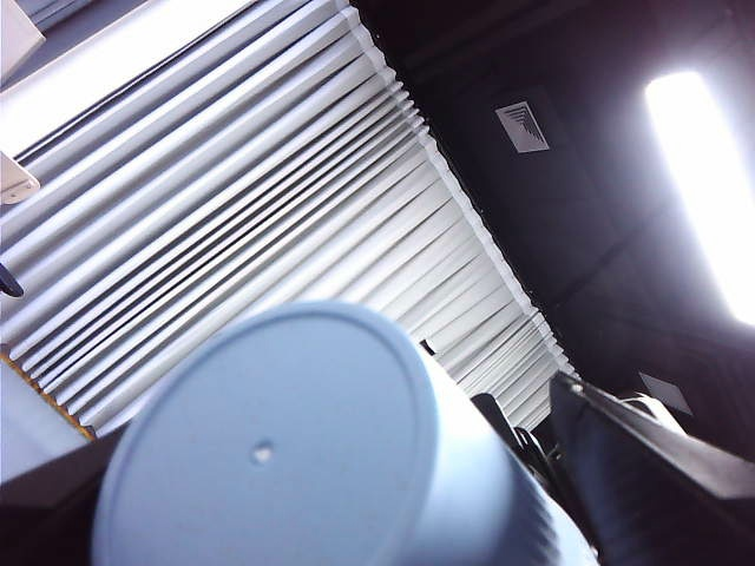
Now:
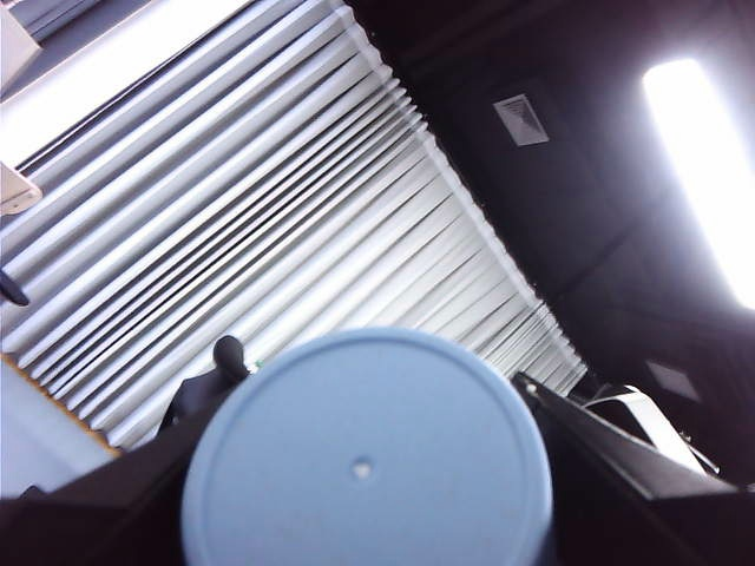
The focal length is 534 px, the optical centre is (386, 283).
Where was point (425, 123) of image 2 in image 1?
[427, 127]
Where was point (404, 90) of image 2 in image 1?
[406, 93]
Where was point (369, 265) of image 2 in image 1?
[367, 267]
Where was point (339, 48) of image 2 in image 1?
[343, 49]
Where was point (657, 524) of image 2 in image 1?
on the gripper
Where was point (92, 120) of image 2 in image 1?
[93, 113]
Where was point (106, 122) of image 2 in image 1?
[108, 114]
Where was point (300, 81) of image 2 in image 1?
[303, 81]
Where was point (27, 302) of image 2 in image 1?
[21, 293]
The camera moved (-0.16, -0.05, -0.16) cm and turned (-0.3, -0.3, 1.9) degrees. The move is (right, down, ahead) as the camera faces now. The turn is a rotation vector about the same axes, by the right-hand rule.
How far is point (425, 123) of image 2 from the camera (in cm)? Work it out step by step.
Match in image 1: (427, 127)
Lens distortion: small
With the camera's turn undone = (427, 127) rotated by (0.3, 0.3, -1.9) degrees = (425, 123)
Parallax in x = 425 − 425 = 0 px, too small to triangulate
Estimated depth ≈ 328.7 cm
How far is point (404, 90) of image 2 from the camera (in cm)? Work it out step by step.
Match in image 1: (406, 93)
Lens distortion: small
With the camera's turn undone = (406, 93) rotated by (0.3, 0.3, -1.9) degrees = (402, 89)
Parallax in x = 402 − 404 = -2 px, too small to triangulate
Estimated depth ≈ 318.3 cm
